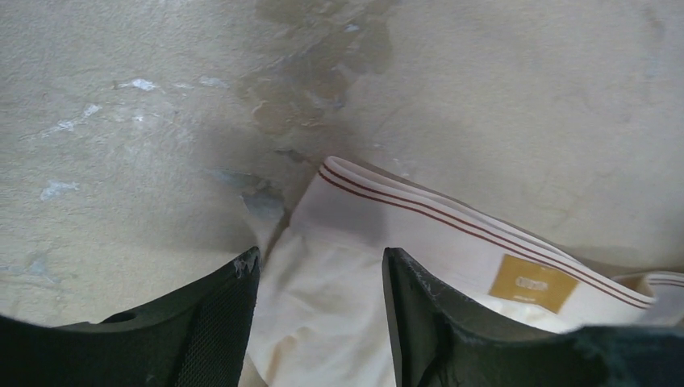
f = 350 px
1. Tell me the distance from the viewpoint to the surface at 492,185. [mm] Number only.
163
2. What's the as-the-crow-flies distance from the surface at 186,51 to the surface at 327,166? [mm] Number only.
63
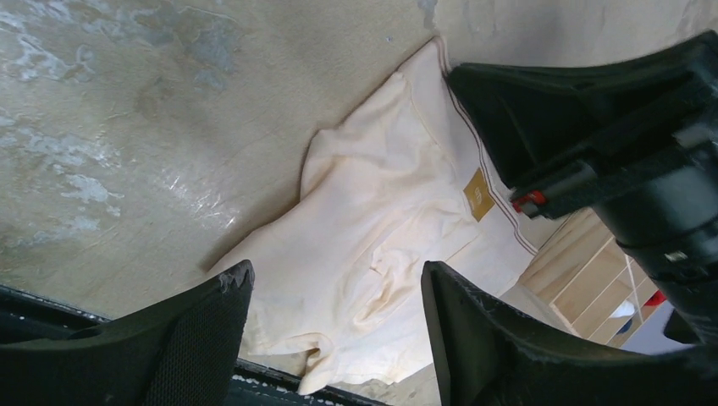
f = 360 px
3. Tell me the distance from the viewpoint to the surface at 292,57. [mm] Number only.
186
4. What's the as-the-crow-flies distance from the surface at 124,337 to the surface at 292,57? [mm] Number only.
154
